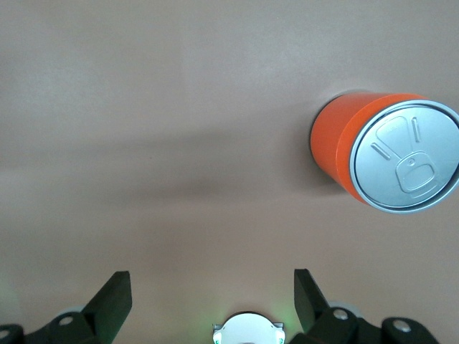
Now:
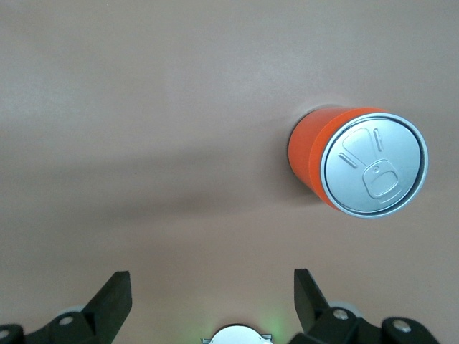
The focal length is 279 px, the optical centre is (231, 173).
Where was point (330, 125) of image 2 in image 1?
[362, 112]
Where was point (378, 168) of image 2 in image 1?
[413, 161]
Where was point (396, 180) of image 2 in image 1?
[433, 174]
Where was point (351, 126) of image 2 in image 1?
[386, 114]
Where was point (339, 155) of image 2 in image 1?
[371, 145]
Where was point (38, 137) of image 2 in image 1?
[51, 117]
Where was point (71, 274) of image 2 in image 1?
[85, 257]
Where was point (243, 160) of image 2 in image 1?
[262, 147]
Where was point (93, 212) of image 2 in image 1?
[107, 196]
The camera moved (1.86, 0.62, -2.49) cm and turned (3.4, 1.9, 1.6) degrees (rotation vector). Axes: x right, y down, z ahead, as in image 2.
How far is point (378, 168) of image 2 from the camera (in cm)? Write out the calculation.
In image 1: (413, 161)
Lens distortion: small
Without the rotation = (413, 161) rotated by (-3.4, -1.9, -1.6) degrees = (400, 173)
Shift in x = 400 − 378 = 22 px
Pixels from centre = 400 − 231 = 169 px
Depth = (focal length × move right − pixels from centre × move ahead) / shift = (279 × 1.86 − 169 × (-2.49)) / 22 = (518.94 − (-420.81)) / 22 = 939.75 / 22 = 42.7 cm
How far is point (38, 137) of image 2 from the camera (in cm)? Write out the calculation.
In image 1: (51, 117)
Lens distortion: small
Without the rotation = (51, 117) rotated by (-3.4, -1.9, -1.6) degrees = (38, 138)
Shift in y = 138 − 137 = 1 px, too small to triangulate
Depth by eye ≈ 62.0 cm
